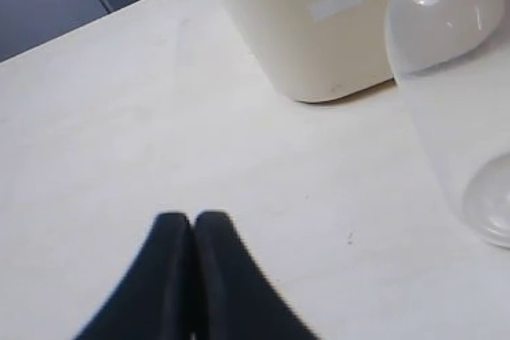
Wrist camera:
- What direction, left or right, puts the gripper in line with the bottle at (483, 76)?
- From what I can see, right.
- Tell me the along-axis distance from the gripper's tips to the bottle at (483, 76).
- 5.5 in ahead.
